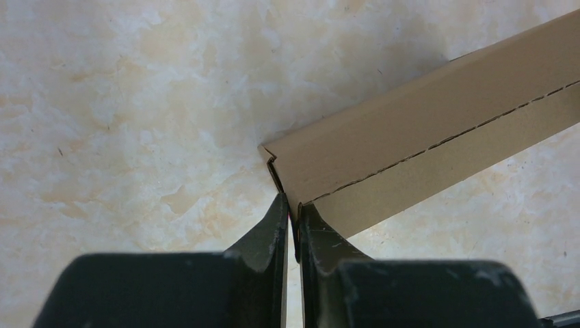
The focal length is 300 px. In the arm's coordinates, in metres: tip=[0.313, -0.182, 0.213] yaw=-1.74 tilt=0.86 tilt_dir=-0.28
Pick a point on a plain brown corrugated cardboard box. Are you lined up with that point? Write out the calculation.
Plain brown corrugated cardboard box: pixel (391, 150)
Spot straight below the gripper: (273, 177)
Gap right in the image: about 0.049 m
Gap up in the image: about 0.027 m
Image right, in the arm's axes = (cos(yaw), sin(yaw)) = (cos(-1.74), sin(-1.74)) = (-0.168, -0.986)
Image up, in the arm's axes = (-sin(yaw), cos(yaw)) = (0.986, -0.168)
Move = gap right * image right + gap up * image up = 0.049 * (-0.168, -0.986) + 0.027 * (0.986, -0.168) = (0.018, -0.053) m
Target = tip + move = (0.313, -0.182) + (0.018, -0.053) = (0.331, -0.235) m
Length of the move = sqrt(0.018^2 + (-0.053)^2) = 0.056 m
Lined up (within 0.02 m)? 0.056 >= 0.02, so no
